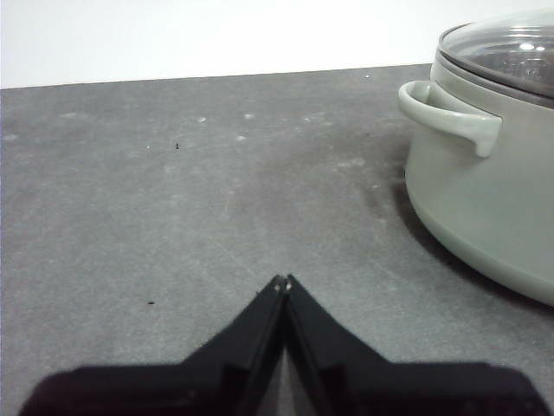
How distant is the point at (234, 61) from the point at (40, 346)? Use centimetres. roughly 57.0 cm
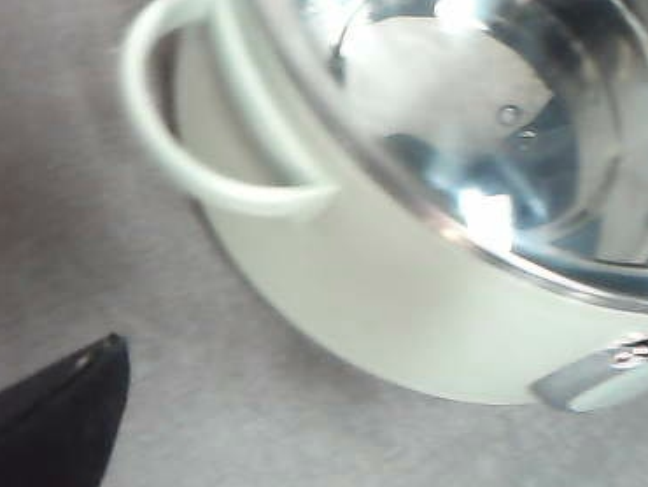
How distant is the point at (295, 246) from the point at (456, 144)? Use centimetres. roughly 13.5 cm
